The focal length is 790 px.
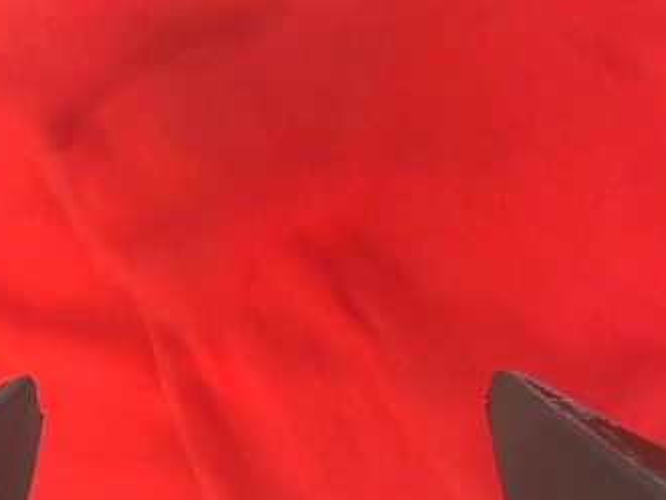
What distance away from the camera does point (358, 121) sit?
0.766 feet

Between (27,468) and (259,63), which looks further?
(259,63)

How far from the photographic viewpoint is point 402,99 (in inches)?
9.10

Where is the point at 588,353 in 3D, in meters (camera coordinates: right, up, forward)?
(0.076, -0.031, 0.240)

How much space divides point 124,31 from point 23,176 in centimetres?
5.7

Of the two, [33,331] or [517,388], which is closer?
[517,388]

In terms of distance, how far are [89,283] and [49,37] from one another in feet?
0.254

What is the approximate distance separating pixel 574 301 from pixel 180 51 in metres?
0.138

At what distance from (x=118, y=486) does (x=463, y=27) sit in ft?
0.618

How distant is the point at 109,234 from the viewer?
0.248 metres

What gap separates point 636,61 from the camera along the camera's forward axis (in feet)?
0.736

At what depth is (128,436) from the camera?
26.4 cm

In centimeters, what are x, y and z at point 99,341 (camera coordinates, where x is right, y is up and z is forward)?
(-7.8, -3.1, 25.6)

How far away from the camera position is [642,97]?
226 millimetres

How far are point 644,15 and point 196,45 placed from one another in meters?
0.124

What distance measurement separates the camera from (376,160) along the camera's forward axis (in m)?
0.235

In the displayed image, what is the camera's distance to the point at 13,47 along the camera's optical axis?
23.7cm

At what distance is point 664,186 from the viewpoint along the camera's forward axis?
230mm

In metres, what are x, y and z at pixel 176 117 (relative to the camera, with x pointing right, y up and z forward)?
(-0.048, 0.040, 0.238)

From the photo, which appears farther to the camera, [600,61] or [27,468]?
[600,61]

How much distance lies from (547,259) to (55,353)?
0.161 m
